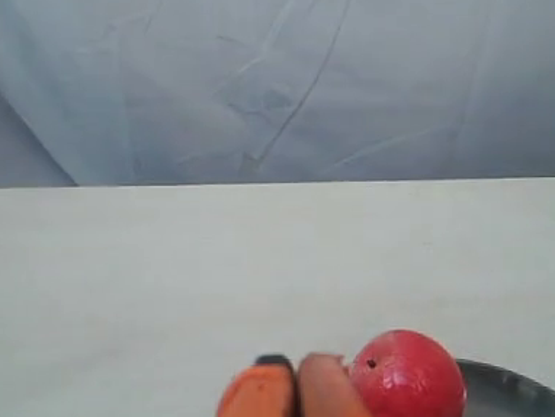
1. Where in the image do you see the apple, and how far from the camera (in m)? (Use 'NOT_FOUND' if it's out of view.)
(408, 388), 0.470 metres
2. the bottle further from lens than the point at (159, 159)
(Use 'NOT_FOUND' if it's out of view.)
NOT_FOUND
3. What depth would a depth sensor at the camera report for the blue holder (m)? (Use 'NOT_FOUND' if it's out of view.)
NOT_FOUND
